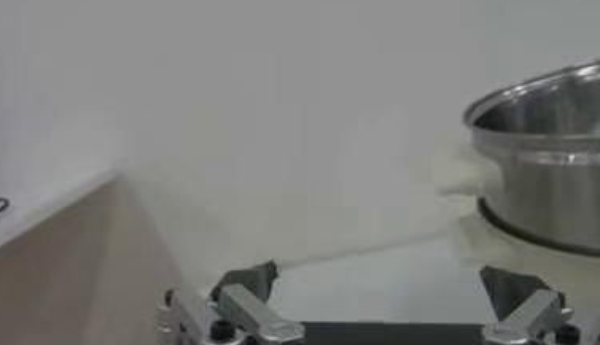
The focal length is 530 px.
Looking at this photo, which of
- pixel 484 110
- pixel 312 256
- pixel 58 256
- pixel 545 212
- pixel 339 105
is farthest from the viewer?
pixel 58 256

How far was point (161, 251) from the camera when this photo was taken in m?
0.826

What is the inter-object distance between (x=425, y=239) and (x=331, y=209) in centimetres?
14.0

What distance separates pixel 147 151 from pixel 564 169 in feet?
2.052

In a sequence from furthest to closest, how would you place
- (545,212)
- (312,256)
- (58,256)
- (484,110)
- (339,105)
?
(58,256) → (312,256) → (339,105) → (484,110) → (545,212)

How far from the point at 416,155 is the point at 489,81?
13.9 cm

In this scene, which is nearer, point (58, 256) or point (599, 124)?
point (599, 124)

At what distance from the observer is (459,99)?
68.1 centimetres

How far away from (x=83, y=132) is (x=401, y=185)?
468 mm

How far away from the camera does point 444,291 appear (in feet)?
1.956

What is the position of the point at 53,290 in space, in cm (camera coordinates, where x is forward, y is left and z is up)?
(87.7, 38.2, -18.3)

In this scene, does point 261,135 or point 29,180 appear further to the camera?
point 29,180

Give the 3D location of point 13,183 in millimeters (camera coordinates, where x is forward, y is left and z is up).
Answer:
(841, 427, -15)

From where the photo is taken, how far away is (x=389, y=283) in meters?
0.650

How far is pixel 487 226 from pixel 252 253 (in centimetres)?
47.9

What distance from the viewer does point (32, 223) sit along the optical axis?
60.9cm

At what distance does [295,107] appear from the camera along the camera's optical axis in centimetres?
72.8

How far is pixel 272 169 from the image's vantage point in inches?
29.85

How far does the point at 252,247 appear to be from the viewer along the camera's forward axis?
2.611ft

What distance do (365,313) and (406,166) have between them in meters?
0.218

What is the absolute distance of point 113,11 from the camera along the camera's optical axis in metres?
0.743

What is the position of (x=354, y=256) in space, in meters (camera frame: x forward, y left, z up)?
(0.751, -0.079, -0.120)

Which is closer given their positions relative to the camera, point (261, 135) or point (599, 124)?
point (599, 124)
